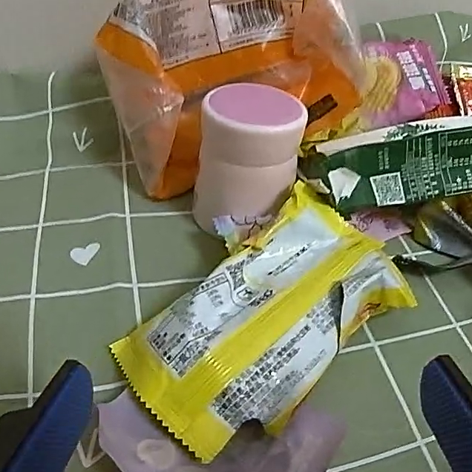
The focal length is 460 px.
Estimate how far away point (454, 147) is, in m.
0.215
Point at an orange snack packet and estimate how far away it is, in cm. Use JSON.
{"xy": [248, 12], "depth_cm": 22.7}
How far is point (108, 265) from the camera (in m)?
0.208
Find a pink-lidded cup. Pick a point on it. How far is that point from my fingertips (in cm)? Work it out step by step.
Where the fingertips would meet: at (254, 367), depth ~ 13.1 cm
Pink-lidded cup: at (252, 126), depth ~ 18.9 cm
Ahead = object depth - fingertip depth = 18.9 - 13.1 = 5.8 cm
Right of the fingertips ~ -0.1 cm
Down from the fingertips ~ -8.7 cm
Distance = sqrt(ahead**2 + right**2 + down**2) = sqrt(5.8**2 + (-0.1)**2 + (-8.7)**2) = 10.5 cm
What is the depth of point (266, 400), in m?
0.147
